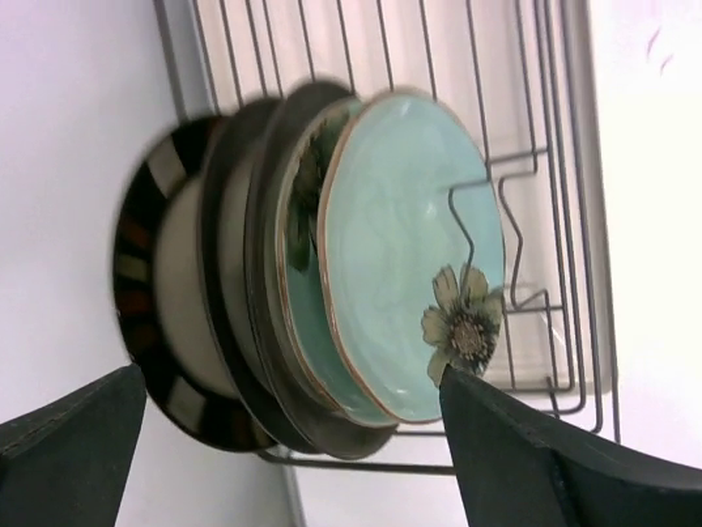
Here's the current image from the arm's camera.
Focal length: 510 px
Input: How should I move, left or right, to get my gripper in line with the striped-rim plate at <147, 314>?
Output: left
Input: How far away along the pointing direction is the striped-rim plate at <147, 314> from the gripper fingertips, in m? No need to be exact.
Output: approx. 0.10 m
